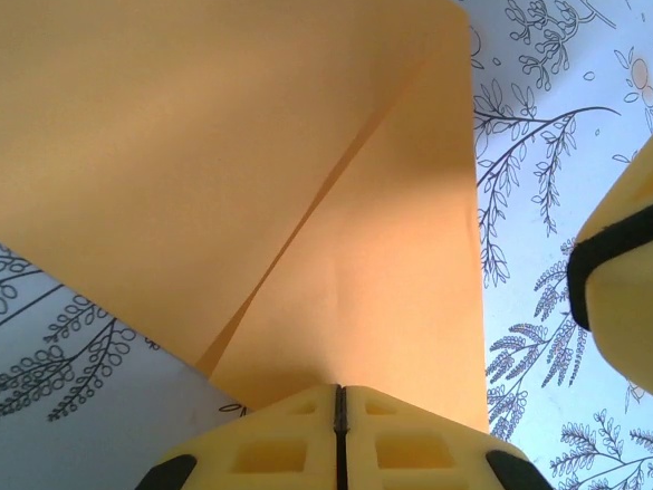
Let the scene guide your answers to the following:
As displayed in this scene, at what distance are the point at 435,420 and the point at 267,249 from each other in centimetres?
4.6

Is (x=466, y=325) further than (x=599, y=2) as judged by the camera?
No

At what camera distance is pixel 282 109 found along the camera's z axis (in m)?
0.093

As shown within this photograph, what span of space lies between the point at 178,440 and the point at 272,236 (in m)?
0.043

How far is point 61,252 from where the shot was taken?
73 millimetres

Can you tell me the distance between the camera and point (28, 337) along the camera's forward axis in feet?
0.230

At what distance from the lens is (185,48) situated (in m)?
0.084

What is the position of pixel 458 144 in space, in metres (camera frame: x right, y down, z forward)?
(0.036, -0.027, 0.118)

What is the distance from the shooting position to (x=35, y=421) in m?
0.070

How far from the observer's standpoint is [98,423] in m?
0.074

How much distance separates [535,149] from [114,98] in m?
0.117

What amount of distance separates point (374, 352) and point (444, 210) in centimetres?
4.2

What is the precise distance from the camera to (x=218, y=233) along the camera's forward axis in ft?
0.281

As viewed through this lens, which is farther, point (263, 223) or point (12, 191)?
point (263, 223)

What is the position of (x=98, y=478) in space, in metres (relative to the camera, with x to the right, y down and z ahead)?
(-0.039, 0.040, 0.074)

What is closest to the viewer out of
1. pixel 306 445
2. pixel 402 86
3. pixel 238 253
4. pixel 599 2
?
pixel 306 445

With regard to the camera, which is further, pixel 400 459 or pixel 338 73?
pixel 338 73

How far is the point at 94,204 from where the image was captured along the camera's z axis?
0.076 m

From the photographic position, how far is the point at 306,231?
9.4 cm

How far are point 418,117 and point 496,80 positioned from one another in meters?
0.034

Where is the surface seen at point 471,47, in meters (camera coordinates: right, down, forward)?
(0.041, -0.056, 0.122)

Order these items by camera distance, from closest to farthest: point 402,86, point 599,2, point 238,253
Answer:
point 238,253
point 402,86
point 599,2
